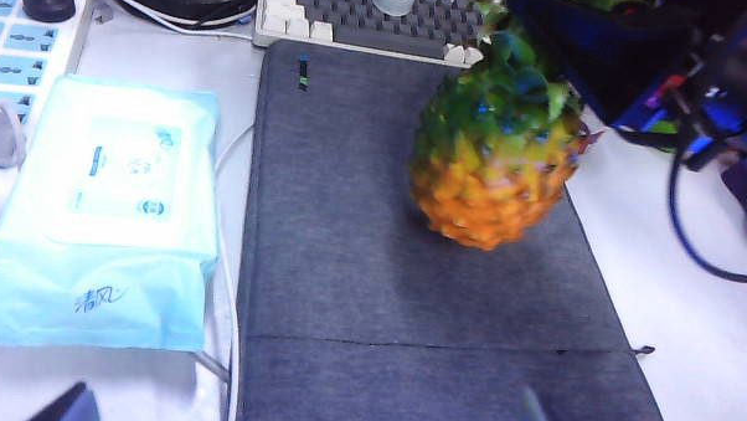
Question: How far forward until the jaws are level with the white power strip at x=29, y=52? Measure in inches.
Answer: 14.1 inches

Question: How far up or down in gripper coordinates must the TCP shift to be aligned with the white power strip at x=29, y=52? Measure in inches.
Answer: down by 2.2 inches

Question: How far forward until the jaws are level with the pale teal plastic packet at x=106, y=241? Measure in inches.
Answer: 7.6 inches

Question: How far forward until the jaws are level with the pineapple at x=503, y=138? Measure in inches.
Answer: 9.0 inches

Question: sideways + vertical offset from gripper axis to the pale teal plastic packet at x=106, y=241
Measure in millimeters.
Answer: left by 137 millimeters, then down by 114 millimeters

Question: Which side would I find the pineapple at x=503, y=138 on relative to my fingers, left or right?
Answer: right

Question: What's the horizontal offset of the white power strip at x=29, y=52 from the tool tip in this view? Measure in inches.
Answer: left by 9.8 inches

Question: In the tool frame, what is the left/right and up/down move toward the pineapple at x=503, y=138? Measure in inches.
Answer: right by 3.5 inches, then down by 2.6 inches

